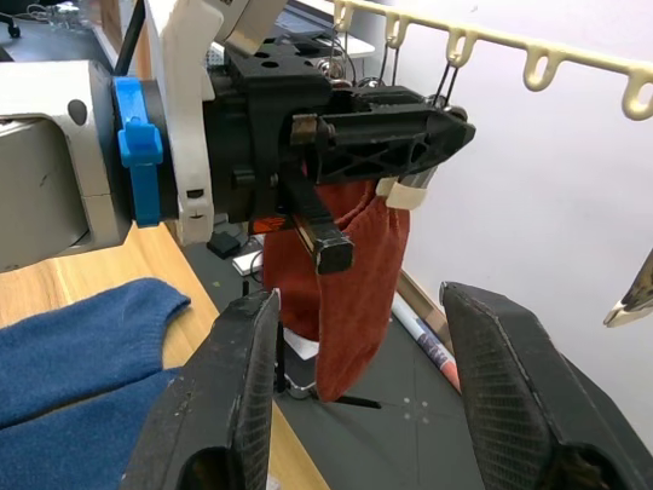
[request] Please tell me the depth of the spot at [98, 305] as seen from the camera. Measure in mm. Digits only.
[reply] 370
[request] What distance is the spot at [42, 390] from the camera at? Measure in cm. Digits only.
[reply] 31.1
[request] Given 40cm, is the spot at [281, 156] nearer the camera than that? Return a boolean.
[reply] True
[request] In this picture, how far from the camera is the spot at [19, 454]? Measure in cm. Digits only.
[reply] 27.3
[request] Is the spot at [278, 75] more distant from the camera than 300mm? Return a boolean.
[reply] False
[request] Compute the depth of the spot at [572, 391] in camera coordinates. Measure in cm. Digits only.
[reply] 6.4
